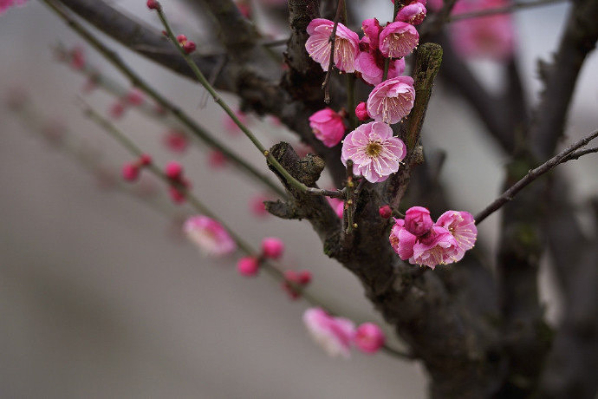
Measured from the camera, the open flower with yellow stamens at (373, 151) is twelve inches away.
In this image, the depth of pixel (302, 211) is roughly thirteen inches.
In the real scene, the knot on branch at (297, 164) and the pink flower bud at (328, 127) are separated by one inch, point to point.
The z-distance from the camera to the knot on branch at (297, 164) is twelve inches.
